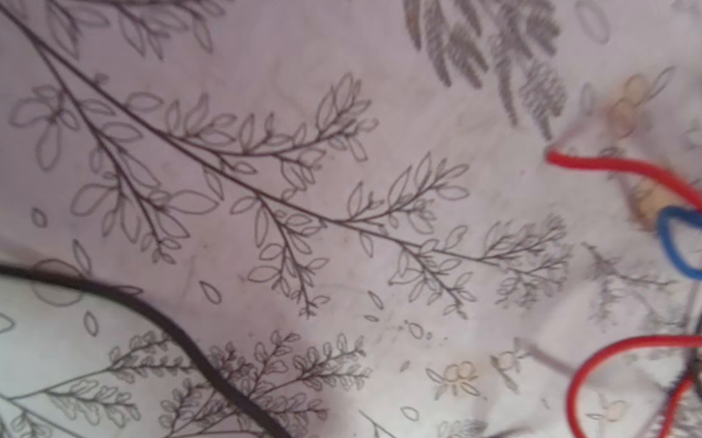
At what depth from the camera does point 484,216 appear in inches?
4.06

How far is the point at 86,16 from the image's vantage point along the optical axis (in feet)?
0.253

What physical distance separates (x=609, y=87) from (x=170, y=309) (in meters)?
0.110

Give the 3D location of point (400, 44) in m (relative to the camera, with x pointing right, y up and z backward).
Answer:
(0.010, 0.031, -0.090)

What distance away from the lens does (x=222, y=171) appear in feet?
0.284

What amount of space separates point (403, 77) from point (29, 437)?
10.5 cm

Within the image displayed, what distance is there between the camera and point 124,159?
0.082 m

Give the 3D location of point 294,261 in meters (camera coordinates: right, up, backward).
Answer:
(-0.012, -0.009, -0.094)

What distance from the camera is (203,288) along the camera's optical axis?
0.295 feet

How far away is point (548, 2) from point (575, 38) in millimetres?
10

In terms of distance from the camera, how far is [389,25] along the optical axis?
89 millimetres

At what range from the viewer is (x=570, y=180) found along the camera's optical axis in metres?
0.107

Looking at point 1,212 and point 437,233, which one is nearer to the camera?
point 1,212

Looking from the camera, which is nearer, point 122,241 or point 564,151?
point 122,241

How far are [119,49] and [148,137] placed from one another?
1.3 centimetres

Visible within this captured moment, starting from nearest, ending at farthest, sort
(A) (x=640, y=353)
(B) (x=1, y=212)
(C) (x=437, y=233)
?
(B) (x=1, y=212) < (C) (x=437, y=233) < (A) (x=640, y=353)

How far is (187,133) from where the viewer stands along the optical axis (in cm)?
8.4

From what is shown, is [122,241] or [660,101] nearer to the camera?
[122,241]

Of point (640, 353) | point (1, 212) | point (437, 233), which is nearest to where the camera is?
point (1, 212)

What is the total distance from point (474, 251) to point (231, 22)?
6.9 cm

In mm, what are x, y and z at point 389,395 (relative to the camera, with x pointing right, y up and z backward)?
(10, -44, -107)

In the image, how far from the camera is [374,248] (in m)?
0.098
